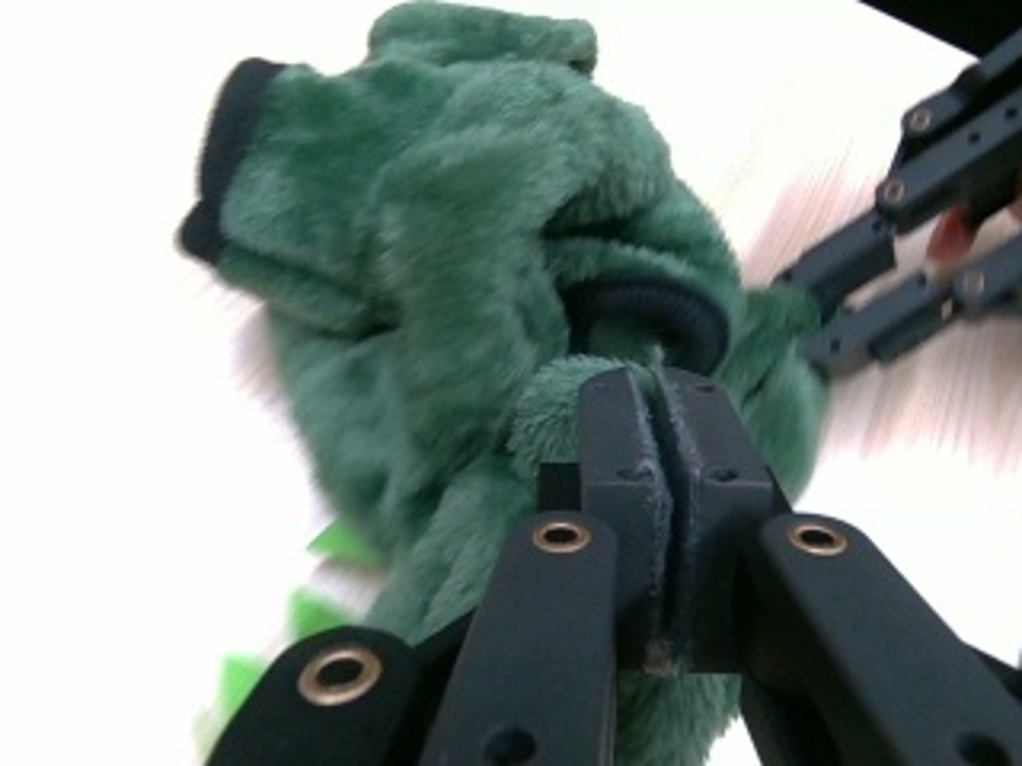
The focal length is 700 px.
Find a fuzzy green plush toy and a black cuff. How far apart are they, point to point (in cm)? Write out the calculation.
Fuzzy green plush toy: pixel (464, 231), depth ~ 14.6 cm
Black cuff: pixel (237, 106), depth ~ 15.6 cm
Gap across the image ~ 6.1 cm
Depth gap = 15.6 - 14.6 = 1.0 cm
Distance = sqrt(gap across the image**2 + depth gap**2) = sqrt(6.1**2 + 1.0**2) = 6.2 cm
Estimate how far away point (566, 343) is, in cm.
16.2
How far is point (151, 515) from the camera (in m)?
0.17
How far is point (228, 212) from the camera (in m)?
0.16
